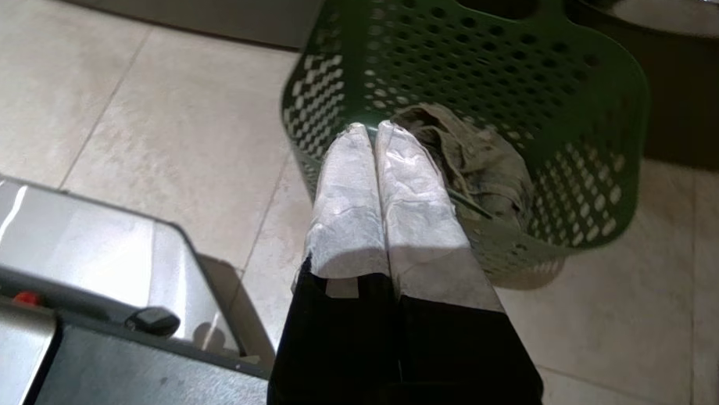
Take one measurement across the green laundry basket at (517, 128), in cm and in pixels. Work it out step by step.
Actual size ≈ 39.6 cm
Edges: (311, 33), (637, 183)
Size in pixels = √((637 - 311)² + (183 - 33)²) = 359 px
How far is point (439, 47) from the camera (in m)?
0.690
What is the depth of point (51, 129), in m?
0.862
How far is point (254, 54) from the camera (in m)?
0.935
